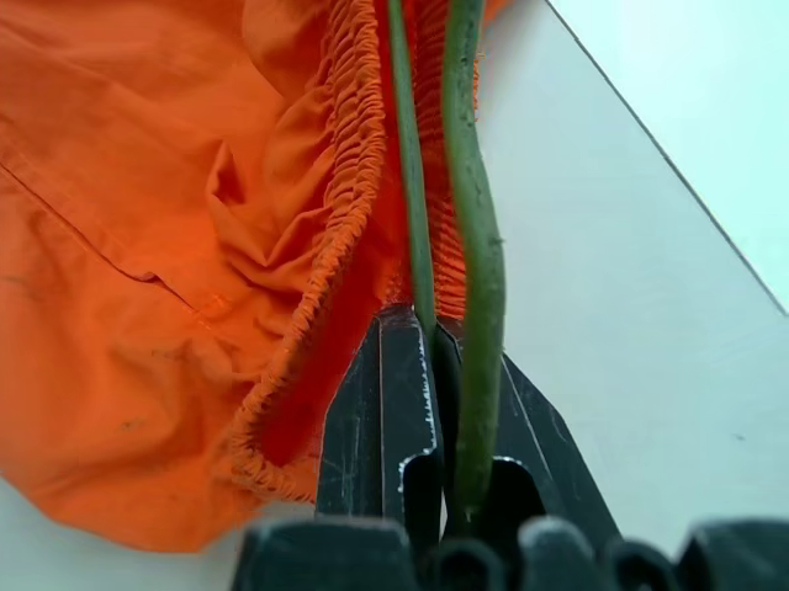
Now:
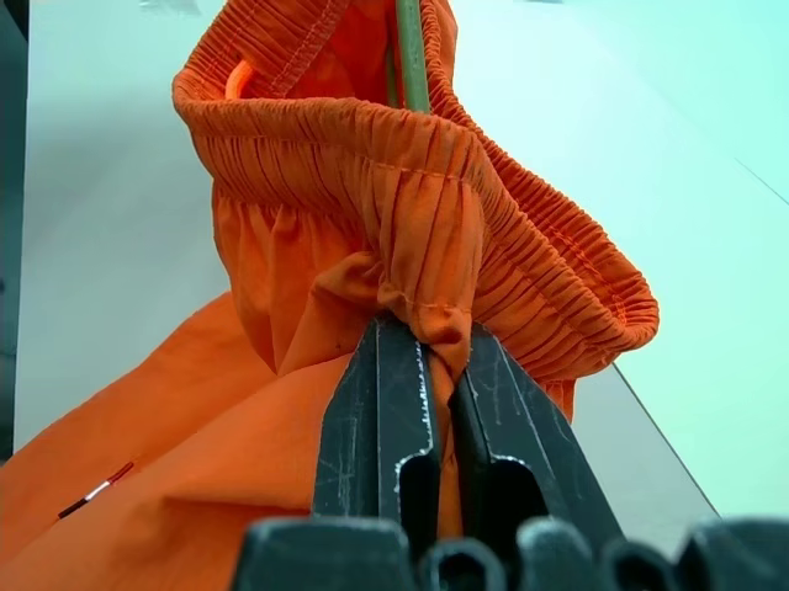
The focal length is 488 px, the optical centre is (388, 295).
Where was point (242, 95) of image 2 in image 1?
out of view
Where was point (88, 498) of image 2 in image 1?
out of view
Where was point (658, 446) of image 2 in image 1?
out of view
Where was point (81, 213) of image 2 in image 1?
out of view
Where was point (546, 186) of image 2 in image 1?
out of view
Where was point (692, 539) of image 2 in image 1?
on the gripper
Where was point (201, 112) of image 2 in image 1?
out of view
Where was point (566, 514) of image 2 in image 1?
on the gripper
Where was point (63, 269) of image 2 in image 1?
out of view
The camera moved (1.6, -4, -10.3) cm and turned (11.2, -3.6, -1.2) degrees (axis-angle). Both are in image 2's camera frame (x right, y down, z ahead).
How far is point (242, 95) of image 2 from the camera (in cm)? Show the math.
In image 1: out of view, so can't triangulate
Depth by eye ~ 13.9 cm
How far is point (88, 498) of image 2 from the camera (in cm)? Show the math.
In image 1: out of view, so can't triangulate
Depth by eye ~ 18.9 cm
